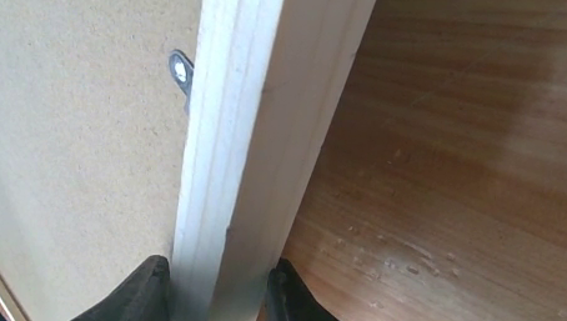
| the spot at pixel (319, 287) camera depth (centimetres) | 17.5 |
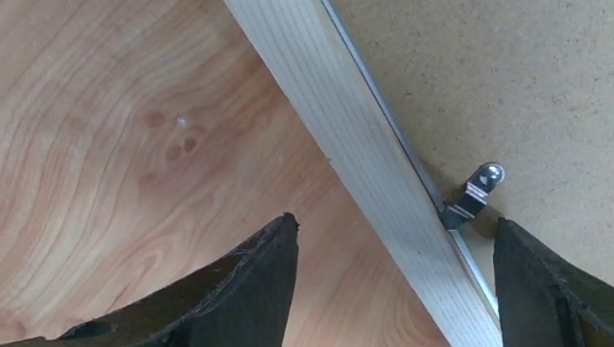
| the spot at pixel (9, 263) camera depth (centimetres) | 17.7 |
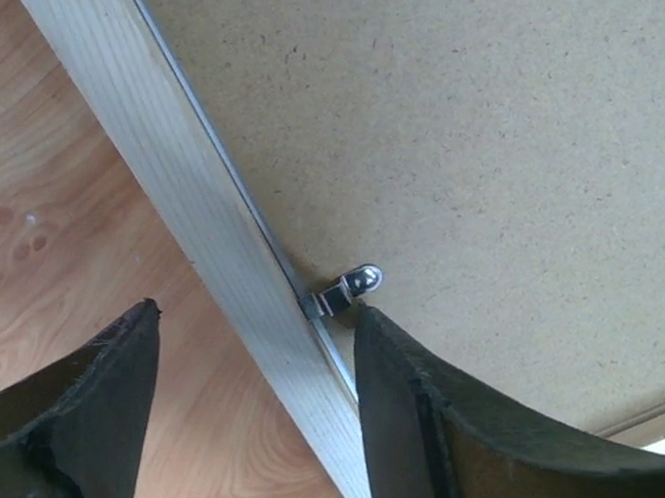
| the spot at pixel (418, 464) camera depth (centimetres) | 9.4 |
